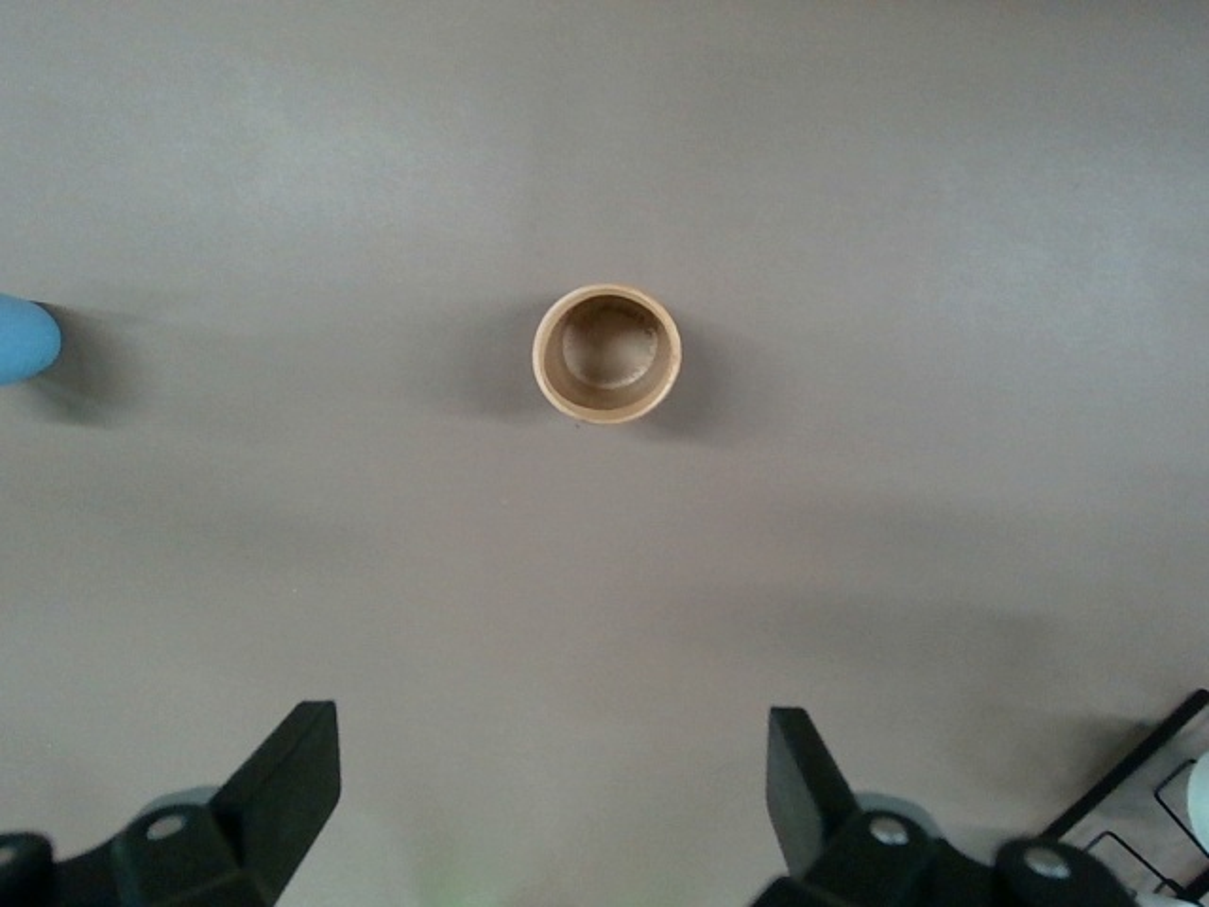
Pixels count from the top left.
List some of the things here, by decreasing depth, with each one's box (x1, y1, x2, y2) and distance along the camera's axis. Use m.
black wire rack: [1045, 690, 1209, 907], 0.595 m
wooden cup: [533, 283, 682, 425], 0.528 m
blue object: [0, 295, 62, 385], 0.513 m

